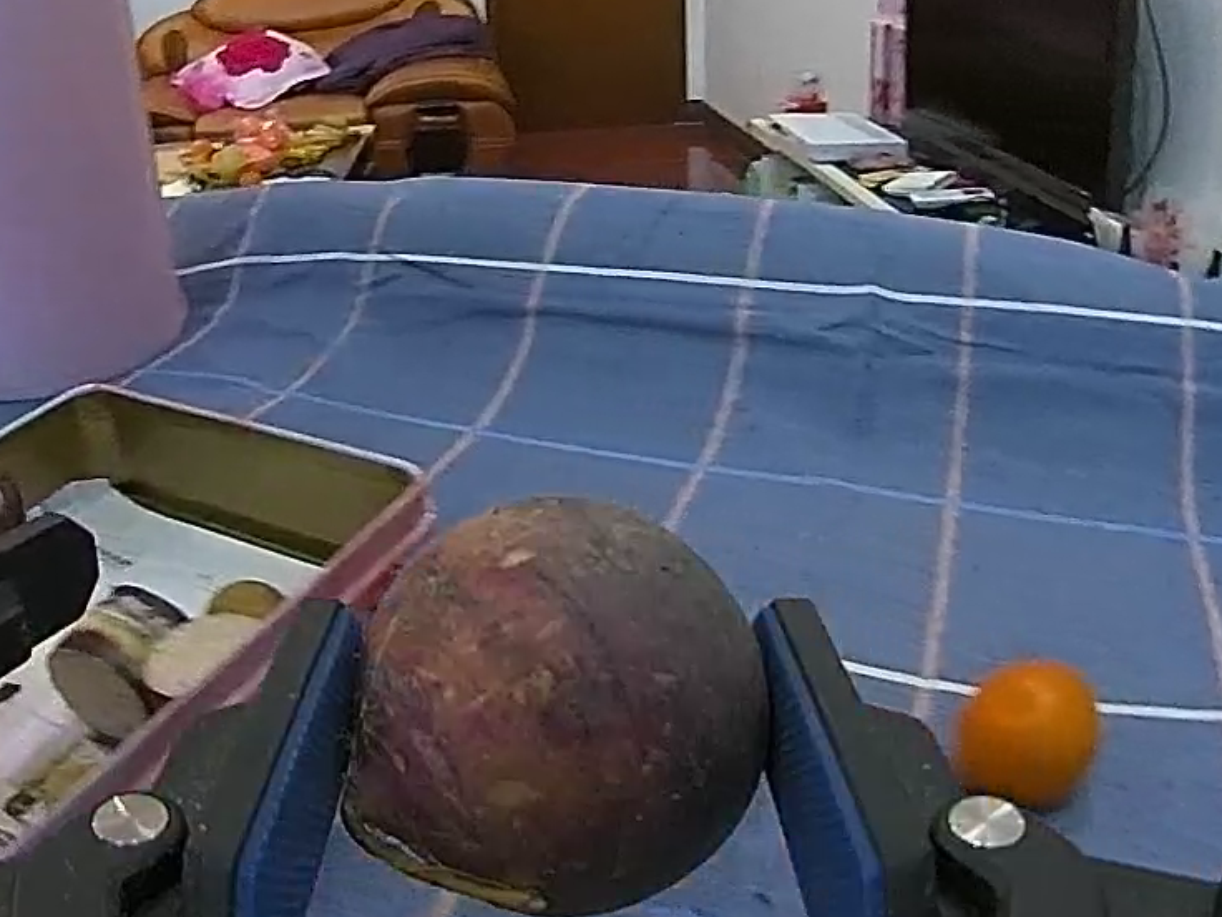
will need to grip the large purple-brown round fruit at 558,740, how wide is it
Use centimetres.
4.3 centimetres
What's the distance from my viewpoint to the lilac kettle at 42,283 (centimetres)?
Depth: 42.3 centimetres.
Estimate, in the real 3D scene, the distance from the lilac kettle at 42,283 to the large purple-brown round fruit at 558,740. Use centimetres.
Just about 41.0 centimetres.
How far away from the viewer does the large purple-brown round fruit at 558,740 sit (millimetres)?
The large purple-brown round fruit at 558,740 sits about 92 millimetres away.
